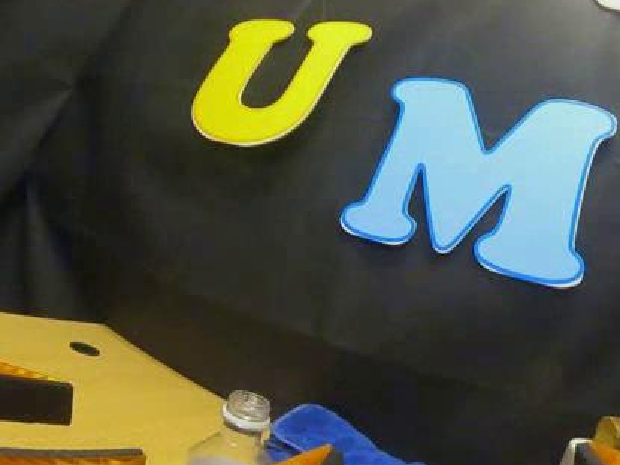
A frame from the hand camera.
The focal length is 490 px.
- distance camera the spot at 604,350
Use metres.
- 0.506 metres
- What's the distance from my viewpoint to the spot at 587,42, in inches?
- 24.6 inches
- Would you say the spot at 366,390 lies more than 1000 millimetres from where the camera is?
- no
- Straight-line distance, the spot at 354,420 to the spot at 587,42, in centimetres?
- 77.0 centimetres
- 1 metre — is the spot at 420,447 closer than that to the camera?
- yes
